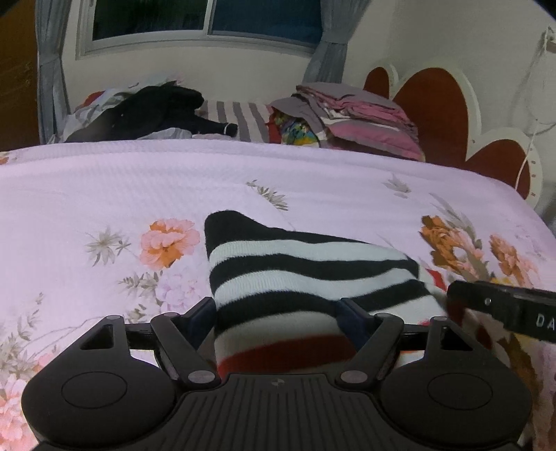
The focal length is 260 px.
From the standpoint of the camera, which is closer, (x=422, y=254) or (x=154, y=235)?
(x=154, y=235)

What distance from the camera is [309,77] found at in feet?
4.972

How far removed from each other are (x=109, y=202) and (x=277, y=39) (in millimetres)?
1721

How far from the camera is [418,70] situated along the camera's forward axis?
41.93 inches

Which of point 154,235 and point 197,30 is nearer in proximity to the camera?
point 154,235

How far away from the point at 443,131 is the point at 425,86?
0.977ft

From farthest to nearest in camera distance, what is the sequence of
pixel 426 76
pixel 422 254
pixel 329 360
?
pixel 426 76
pixel 422 254
pixel 329 360

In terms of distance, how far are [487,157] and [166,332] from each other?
1225 millimetres

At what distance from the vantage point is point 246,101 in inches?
61.54

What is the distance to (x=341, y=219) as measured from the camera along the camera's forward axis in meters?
0.308

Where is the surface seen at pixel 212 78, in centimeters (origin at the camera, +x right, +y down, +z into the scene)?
(-42.8, -105.5, 141.4)

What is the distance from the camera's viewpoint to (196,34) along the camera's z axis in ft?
3.960

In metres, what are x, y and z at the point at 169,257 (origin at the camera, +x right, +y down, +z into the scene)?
(-0.099, 0.016, 0.223)

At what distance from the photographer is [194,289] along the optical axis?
0.207 meters

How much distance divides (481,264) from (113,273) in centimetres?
46.3

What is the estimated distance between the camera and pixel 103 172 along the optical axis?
0.939ft

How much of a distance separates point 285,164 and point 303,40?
5.367 feet

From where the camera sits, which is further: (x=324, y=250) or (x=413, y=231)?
(x=413, y=231)

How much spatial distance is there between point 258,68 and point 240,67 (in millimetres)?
120

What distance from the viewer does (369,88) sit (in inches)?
60.43

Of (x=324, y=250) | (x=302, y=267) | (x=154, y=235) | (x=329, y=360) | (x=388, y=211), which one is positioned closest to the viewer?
(x=329, y=360)

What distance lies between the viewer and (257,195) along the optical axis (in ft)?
1.008

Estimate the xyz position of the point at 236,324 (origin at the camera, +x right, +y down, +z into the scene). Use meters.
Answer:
(-0.024, 0.050, 0.146)
